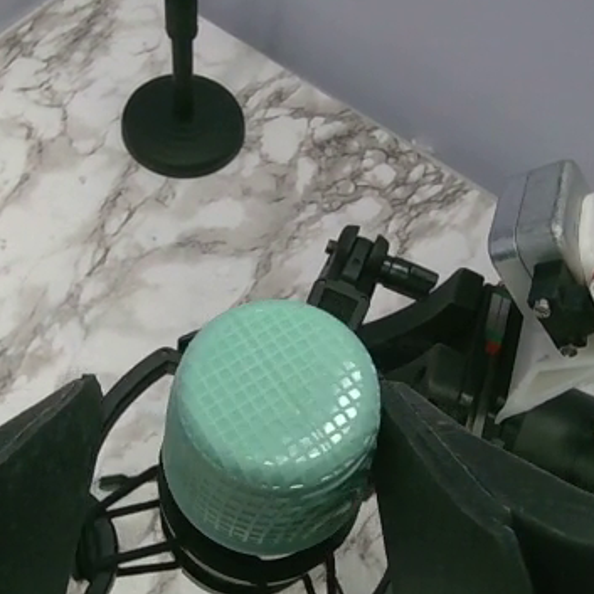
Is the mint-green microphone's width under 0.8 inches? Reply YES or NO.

NO.

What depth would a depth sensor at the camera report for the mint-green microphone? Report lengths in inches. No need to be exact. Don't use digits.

Five inches.

